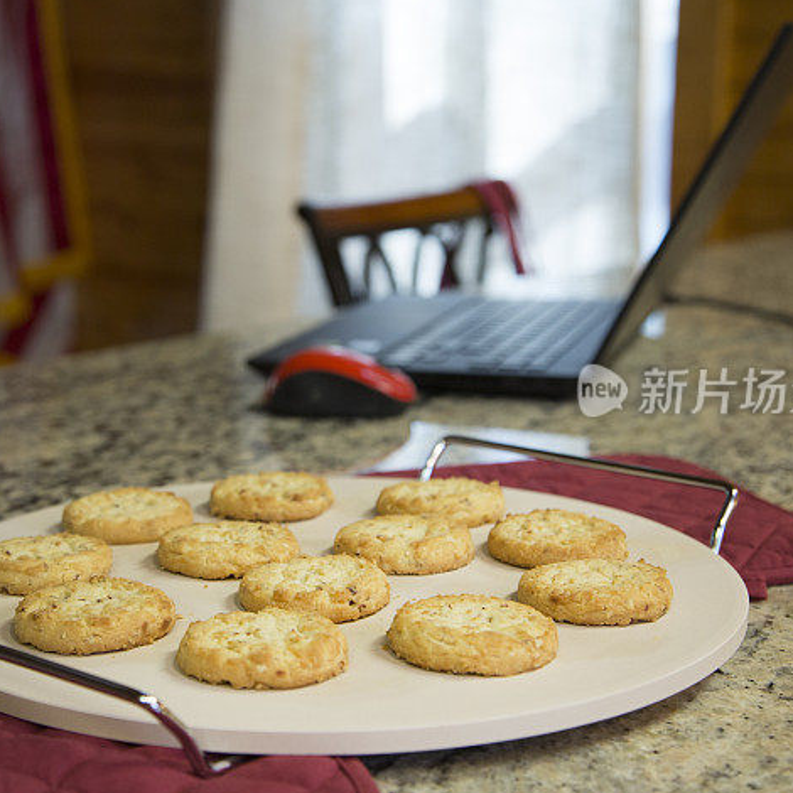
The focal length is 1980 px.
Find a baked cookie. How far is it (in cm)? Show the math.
Location: (473, 635)
Endpoints: (390, 630), (557, 640)
Size in pixels = √((557 − 390)² + (640 − 630)²) = 167 px
Physical size ≈ 6.7 cm
Depth = focal length × physical size ÷ size in pixels = 1980 × 6.7 ÷ 167 = 79.4 cm
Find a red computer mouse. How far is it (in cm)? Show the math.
Location: (336, 385)
Endpoints: (267, 382), (415, 388)
Size in pixels = √((415 − 267)² + (388 − 382)²) = 148 px
Physical size ≈ 9.5 cm
Depth = focal length × physical size ÷ size in pixels = 1980 × 9.5 ÷ 148 = 127.1 cm
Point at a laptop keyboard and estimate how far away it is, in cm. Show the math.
Location: (498, 336)
Endpoints: (380, 355), (608, 318)
Size in pixels = √((608 − 380)² + (355 − 318)²) = 231 px
Physical size ≈ 16.8 cm
Depth = focal length × physical size ÷ size in pixels = 1980 × 16.8 ÷ 231 = 144.0 cm
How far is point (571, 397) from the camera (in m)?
1.298
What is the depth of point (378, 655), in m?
0.799
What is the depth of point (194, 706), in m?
0.759
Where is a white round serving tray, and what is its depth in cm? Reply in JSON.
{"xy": [368, 680], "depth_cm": 77.9}
